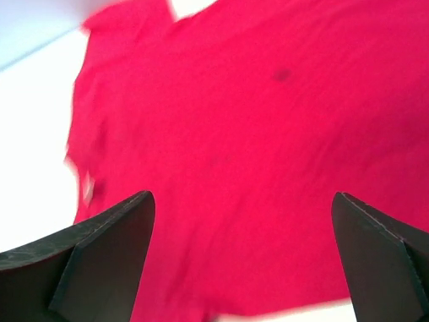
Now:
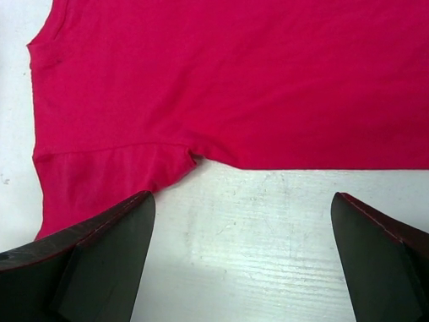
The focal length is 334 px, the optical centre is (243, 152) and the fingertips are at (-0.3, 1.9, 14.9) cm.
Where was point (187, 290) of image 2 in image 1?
out of view
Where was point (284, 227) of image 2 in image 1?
out of view
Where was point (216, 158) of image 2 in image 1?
[225, 312]
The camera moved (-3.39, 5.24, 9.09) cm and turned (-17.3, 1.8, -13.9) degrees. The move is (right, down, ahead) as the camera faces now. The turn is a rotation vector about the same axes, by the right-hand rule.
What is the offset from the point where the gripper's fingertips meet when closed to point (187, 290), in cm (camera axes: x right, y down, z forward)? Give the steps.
In image 1: out of view, so can't triangulate
Depth ≈ 29.9 cm
Right of the camera = (x - centre x) × depth / focal length = (187 - 243) × 29.9 / 334 = -5.0 cm
Down from the camera = (y - centre y) × depth / focal length = (290 - 152) × 29.9 / 334 = 12.4 cm
Offset = (right, down, depth) - fingertips = (-5.0, 12.4, 29.9) - (-0.3, 1.9, 14.9) = (-4.7, 10.5, 15.0) cm
If I closed now, would that point be between the fingertips? no
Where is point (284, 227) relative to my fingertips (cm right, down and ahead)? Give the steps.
In image 1: out of view, so can't triangulate
Depth ≈ 27.5 cm
Right of the camera = (x - centre x) × depth / focal length = (284 - 243) × 27.5 / 334 = 3.4 cm
Down from the camera = (y - centre y) × depth / focal length = (227 - 152) × 27.5 / 334 = 6.2 cm
Offset = (right, down, depth) - fingertips = (3.4, 6.2, 27.5) - (-0.3, 1.9, 14.9) = (3.7, 4.3, 12.6) cm
If I closed now, would that point be between the fingertips? no
